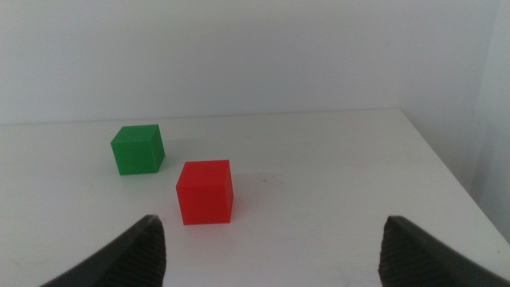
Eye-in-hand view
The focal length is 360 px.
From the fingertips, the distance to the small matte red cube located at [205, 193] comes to 259 millimeters.
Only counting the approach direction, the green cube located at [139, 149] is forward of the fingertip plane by 341 millimeters.
